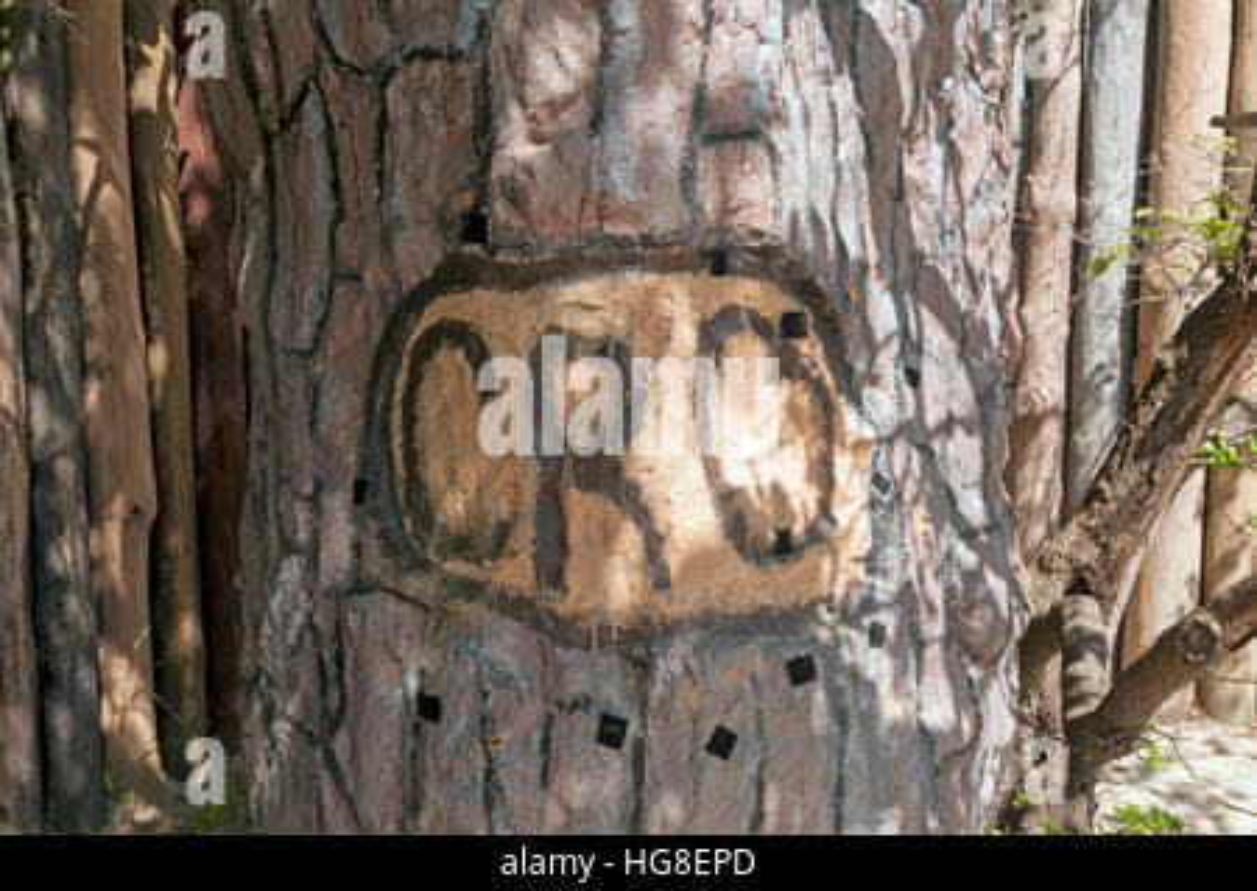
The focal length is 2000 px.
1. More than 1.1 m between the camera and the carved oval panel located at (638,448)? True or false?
true
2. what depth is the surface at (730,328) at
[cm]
281.3 cm from the camera.
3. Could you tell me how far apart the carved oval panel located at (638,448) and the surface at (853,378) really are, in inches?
Roughly 13.9 in in a straight line.
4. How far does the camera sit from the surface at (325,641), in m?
Estimated at 2.918 m.
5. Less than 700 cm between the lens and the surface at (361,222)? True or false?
true
